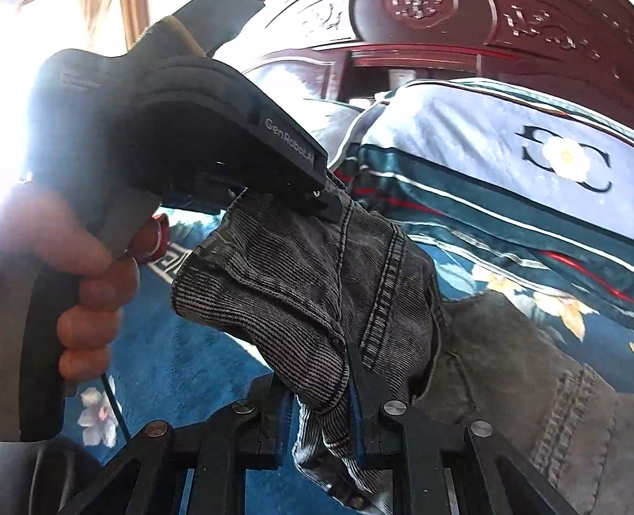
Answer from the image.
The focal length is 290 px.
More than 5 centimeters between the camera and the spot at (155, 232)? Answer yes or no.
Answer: Yes.
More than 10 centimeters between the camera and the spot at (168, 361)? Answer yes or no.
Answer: Yes.
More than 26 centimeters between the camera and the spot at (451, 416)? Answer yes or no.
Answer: No.
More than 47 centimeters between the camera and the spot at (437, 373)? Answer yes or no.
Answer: No.
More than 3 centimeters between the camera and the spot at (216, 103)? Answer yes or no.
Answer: Yes.
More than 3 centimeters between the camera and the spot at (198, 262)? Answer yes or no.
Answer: Yes.
